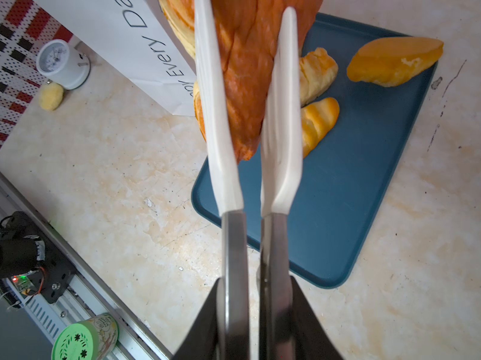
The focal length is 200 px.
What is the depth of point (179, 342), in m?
0.323
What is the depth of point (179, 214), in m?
0.357
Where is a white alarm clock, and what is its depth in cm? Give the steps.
Position in the image: (61, 63)
Endpoints: (52, 80), (73, 48)
Size in pixels = sqrt((73 - 52)^2 + (80 - 48)^2) = 38 px
True size ≈ 7.7 cm
Depth = focal length * true size / size in pixels = 200 * 7.7 / 38 = 40.5 cm
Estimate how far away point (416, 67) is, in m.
0.266
